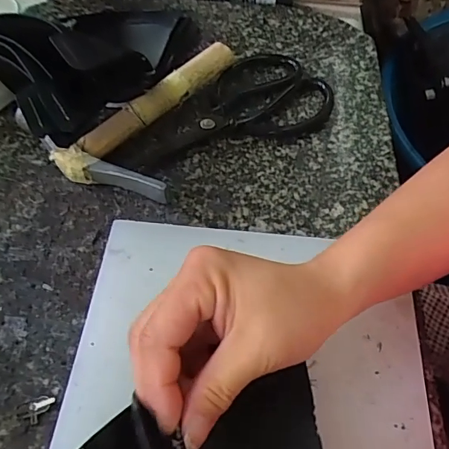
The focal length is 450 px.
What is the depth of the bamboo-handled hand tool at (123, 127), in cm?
36.6
